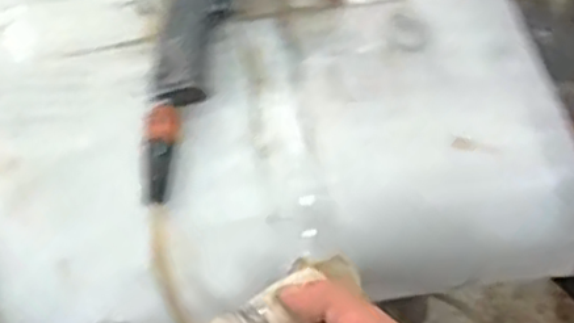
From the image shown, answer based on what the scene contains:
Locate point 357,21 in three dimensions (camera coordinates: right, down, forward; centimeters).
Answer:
(6.0, -11.9, 68.8)

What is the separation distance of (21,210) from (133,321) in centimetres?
12.0

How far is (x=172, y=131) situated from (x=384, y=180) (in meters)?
0.170

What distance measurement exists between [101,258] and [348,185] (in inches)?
7.70

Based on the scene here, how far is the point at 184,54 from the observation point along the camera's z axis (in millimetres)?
667

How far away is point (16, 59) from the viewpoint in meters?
0.697

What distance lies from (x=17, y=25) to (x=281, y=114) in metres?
0.239

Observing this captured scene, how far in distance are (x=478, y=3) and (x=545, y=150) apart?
0.489 ft

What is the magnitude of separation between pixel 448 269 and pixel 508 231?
0.058 meters

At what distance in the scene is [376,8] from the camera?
2.281 feet

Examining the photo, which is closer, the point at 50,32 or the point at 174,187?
the point at 174,187

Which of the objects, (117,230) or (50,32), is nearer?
(117,230)

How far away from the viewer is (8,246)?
647 mm

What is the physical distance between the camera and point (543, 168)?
25.29 inches

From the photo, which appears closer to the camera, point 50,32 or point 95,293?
point 95,293

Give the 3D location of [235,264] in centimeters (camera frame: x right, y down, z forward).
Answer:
(-3.9, 7.9, 64.2)

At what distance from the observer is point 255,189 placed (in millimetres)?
646

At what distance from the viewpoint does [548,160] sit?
0.642 m

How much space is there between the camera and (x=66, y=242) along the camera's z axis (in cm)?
64.0

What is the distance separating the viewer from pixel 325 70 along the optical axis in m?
0.672

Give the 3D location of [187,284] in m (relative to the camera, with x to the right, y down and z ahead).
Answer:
(-0.074, 0.092, 0.633)
